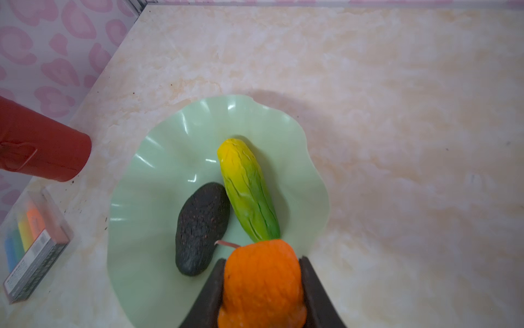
Is a finger opening of 1 inch too small for the dark avocado? (yes/no) -> yes
The spot occupied by the mint-green fruit bowl near [173, 163] is where the dark avocado near [204, 212] needs to end up; what move in the camera's left/right, up/down and forward/back directions gets it there? In inches, please. -> 2.2 inches to the left / 1.8 inches up / 1.9 inches forward
